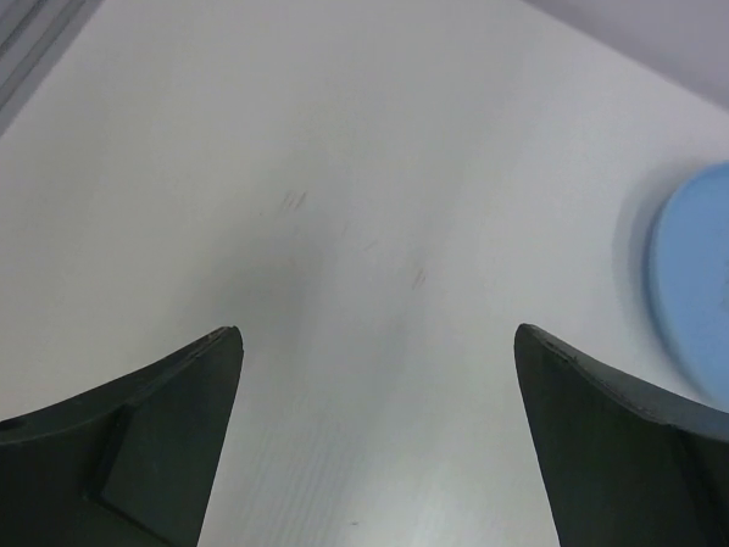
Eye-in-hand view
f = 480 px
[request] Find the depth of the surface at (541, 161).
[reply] 33.2 cm
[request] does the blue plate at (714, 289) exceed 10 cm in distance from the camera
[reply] Yes
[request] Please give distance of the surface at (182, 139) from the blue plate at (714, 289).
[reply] 37.1 cm
